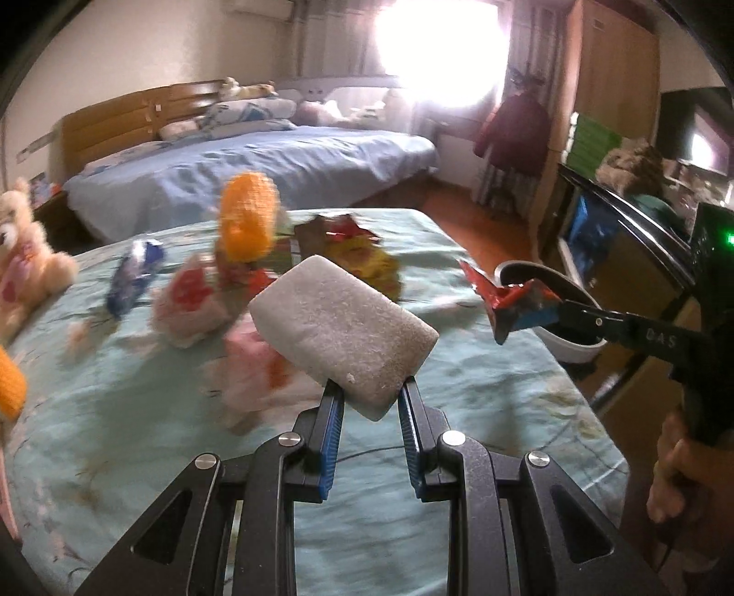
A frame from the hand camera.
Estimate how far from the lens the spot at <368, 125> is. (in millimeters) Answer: 1714 mm
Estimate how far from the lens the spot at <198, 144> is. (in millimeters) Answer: 1070 mm
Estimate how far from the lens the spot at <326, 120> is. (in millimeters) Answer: 1833 mm
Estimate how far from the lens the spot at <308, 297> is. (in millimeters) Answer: 129 mm
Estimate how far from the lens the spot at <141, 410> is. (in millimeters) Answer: 167 mm
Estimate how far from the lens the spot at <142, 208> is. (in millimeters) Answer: 435 mm
